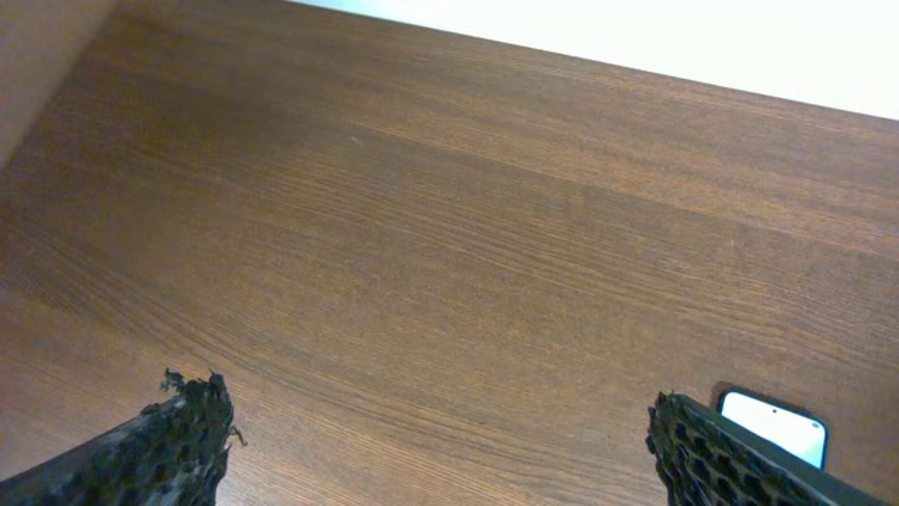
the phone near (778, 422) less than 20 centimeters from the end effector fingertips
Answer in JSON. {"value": false}
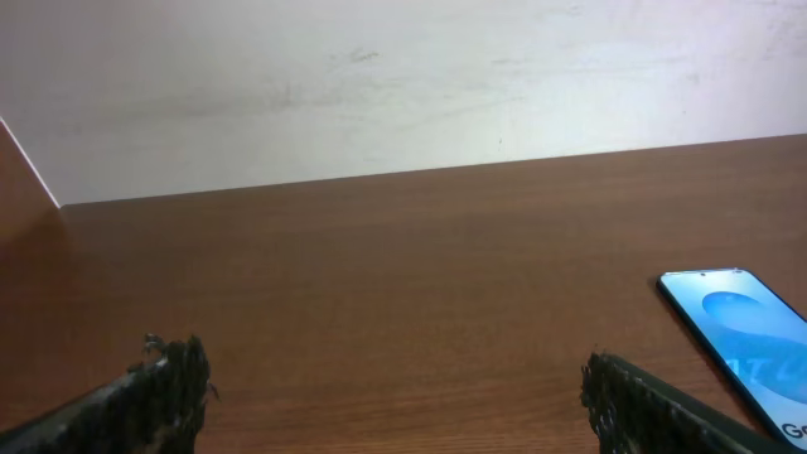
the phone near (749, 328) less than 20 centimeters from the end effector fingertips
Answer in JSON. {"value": false}
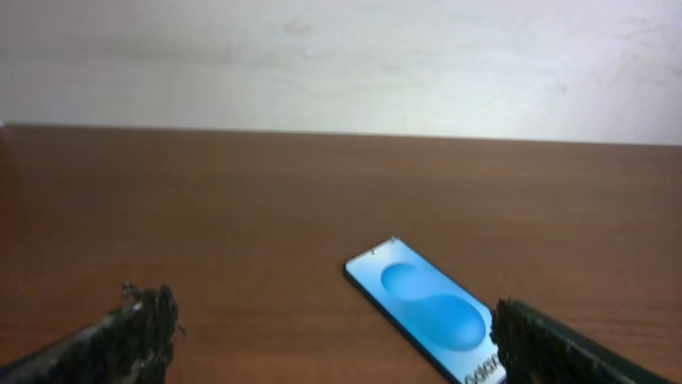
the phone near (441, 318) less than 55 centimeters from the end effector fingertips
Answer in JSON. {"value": true}
